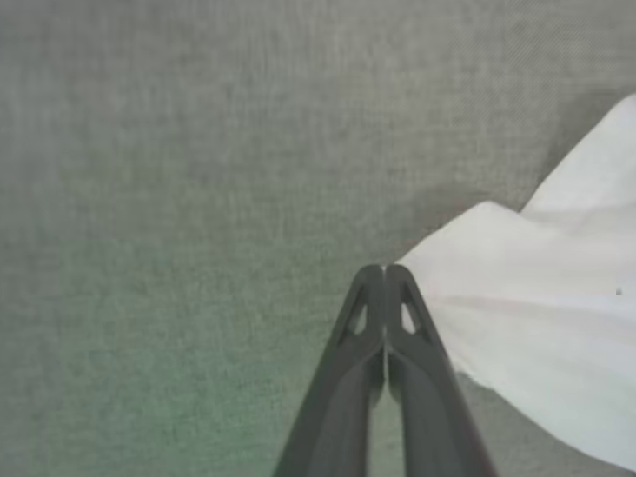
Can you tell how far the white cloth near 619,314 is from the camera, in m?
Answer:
0.115 meters
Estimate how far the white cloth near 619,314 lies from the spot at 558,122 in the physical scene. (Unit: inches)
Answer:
2.5 inches
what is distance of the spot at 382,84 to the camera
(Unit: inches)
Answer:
4.8 inches
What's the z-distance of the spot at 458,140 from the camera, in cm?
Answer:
12.3 centimeters
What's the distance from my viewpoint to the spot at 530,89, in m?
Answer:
0.123 meters
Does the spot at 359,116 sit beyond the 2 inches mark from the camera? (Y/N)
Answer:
Y
